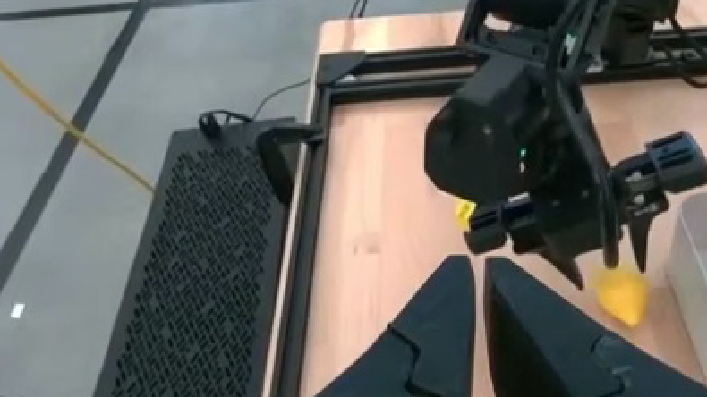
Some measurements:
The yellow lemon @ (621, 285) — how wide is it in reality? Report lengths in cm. Roughly 4.6 centimeters
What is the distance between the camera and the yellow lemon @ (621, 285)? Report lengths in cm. Roughly 48.2 centimeters
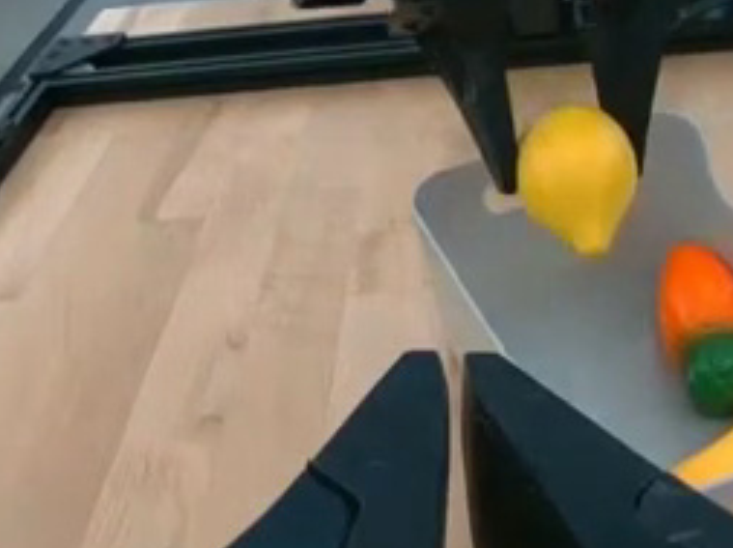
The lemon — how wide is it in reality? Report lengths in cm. Roughly 4.2 centimeters
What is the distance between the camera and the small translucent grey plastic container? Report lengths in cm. Roughly 45.2 centimeters
